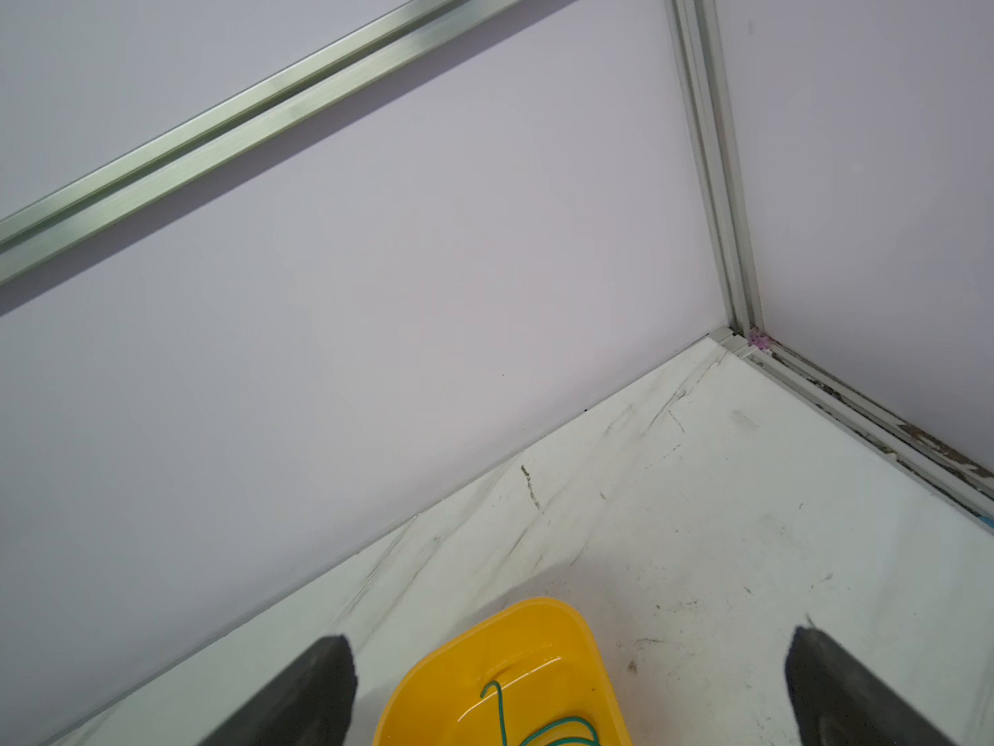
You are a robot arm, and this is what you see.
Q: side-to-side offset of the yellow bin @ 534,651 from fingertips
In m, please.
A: left: 0.021 metres
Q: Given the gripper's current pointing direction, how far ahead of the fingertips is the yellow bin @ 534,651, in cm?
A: 16.9 centimetres
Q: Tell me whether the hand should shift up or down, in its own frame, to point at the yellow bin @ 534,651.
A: down
